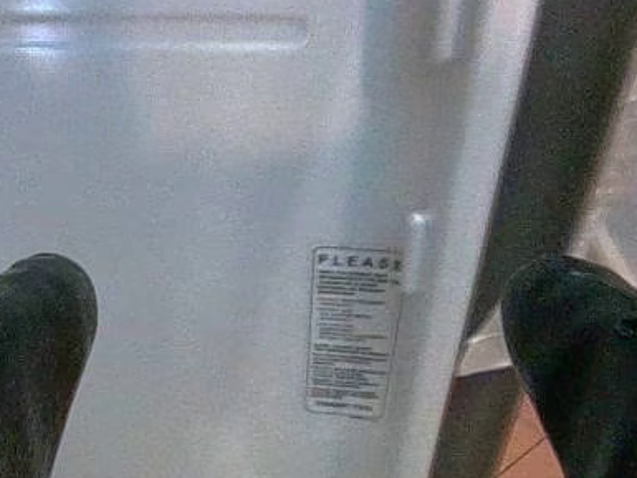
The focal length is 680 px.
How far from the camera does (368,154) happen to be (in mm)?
191

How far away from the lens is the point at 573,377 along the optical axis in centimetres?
8.6

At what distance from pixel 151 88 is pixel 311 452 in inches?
5.67

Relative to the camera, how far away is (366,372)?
22.9cm

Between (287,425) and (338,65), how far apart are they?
0.131 metres

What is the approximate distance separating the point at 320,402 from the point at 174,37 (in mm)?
132

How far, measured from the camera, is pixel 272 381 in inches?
9.16

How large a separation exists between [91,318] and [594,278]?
7.2 centimetres

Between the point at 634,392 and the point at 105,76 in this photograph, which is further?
the point at 105,76

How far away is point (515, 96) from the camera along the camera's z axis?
166 millimetres

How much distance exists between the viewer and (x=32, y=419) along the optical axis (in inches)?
2.92

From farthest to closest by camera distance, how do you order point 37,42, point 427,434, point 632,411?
point 427,434 > point 37,42 > point 632,411

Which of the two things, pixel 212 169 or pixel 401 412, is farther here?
pixel 401 412

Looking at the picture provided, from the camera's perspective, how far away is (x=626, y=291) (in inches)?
3.56

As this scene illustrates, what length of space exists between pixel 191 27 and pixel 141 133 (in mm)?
34

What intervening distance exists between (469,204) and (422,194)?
18 millimetres

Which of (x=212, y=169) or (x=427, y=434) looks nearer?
(x=212, y=169)

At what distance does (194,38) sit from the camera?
17.7cm

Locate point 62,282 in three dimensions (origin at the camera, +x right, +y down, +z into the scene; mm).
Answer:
(-35, 6, 89)

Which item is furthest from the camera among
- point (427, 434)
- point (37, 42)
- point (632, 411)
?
point (427, 434)

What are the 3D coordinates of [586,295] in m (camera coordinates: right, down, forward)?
(0.035, 0.007, 0.090)

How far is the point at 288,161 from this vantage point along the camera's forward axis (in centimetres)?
19.3

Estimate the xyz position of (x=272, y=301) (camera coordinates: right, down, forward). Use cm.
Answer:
(-1.5, 2.0, 21.7)
